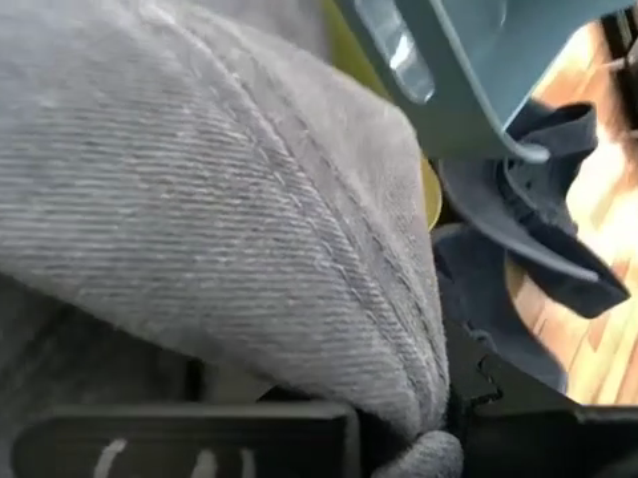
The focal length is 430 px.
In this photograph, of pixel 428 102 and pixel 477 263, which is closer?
pixel 428 102

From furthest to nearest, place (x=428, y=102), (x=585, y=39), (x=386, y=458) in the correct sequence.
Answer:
(x=585, y=39) → (x=428, y=102) → (x=386, y=458)

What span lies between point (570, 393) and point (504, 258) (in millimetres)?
214

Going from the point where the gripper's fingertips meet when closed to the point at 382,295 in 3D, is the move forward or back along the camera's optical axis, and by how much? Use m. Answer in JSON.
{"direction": "back", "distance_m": 0.042}

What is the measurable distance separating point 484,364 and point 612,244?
58.1 cm

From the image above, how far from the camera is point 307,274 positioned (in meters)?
0.063

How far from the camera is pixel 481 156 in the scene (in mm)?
220

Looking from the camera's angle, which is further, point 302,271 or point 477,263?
point 477,263

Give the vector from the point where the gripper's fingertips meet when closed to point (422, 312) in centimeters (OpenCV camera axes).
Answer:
(-0.3, -0.8, -3.9)

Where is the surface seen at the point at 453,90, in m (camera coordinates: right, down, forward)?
(0.061, -0.067, 0.190)

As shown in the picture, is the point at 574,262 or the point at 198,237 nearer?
the point at 198,237

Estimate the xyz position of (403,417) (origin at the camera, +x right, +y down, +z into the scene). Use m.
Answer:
(0.012, 0.026, 0.061)

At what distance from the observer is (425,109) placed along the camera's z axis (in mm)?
210

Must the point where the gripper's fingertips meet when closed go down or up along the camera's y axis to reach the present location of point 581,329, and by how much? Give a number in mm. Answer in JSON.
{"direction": "down", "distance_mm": 86}

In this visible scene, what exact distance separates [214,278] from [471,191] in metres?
0.297

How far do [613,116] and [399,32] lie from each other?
0.501 meters

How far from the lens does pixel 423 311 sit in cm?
6.9

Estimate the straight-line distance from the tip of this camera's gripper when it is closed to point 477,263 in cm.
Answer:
26.6

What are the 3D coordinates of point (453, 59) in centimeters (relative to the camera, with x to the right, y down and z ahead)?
(5.7, -7.6, 17.7)

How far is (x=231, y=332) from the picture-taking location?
0.062 meters

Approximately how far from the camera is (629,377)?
550mm

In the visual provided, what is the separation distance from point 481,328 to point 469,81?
0.226m

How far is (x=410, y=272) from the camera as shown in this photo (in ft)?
0.235

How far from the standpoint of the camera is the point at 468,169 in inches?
13.12

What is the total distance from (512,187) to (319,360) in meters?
0.343

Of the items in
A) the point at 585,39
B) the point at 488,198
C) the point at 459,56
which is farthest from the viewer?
the point at 585,39

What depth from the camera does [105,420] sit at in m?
0.035
